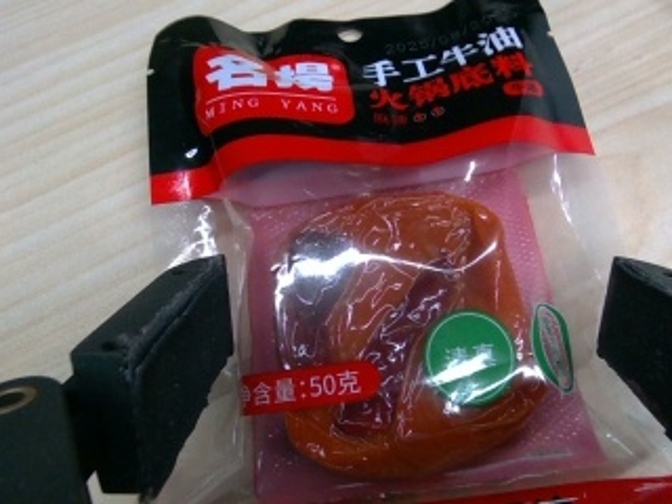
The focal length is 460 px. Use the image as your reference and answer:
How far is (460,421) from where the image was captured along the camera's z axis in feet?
0.275

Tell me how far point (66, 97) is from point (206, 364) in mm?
119

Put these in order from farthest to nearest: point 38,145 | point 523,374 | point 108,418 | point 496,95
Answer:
point 38,145, point 496,95, point 523,374, point 108,418

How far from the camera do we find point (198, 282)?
8.2 centimetres

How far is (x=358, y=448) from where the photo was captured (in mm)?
88

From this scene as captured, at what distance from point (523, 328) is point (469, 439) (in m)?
0.024

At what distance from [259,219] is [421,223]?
4.0 centimetres

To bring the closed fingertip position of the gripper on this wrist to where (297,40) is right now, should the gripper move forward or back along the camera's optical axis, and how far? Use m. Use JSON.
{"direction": "forward", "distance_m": 0.026}

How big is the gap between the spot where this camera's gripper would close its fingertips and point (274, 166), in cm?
4.5

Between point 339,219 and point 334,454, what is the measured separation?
49 millimetres

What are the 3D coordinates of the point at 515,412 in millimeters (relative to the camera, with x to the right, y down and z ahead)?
(34, 31, 84)

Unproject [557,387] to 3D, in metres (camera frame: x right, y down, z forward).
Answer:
(0.044, 0.027, 0.087)

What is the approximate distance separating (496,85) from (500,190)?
0.095ft

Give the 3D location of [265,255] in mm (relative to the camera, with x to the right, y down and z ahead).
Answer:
(-15, 1, 101)

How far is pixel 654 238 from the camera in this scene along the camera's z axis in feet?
0.366

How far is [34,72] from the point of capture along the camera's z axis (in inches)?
6.31

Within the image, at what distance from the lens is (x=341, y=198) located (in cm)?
11.1

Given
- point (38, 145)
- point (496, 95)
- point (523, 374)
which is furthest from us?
point (38, 145)

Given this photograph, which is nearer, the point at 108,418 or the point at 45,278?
the point at 108,418

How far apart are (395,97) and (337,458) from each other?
0.297ft

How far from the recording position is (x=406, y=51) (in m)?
0.132

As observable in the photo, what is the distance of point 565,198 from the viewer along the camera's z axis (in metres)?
0.118

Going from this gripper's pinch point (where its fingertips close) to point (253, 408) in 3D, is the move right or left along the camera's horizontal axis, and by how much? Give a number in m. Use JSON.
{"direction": "left", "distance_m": 0.037}

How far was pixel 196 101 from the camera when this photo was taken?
121 millimetres

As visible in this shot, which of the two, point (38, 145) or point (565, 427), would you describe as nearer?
point (565, 427)

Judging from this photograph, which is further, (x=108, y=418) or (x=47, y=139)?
(x=47, y=139)

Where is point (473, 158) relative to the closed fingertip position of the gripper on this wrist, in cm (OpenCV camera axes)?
(1.5, -3.0, 0.2)
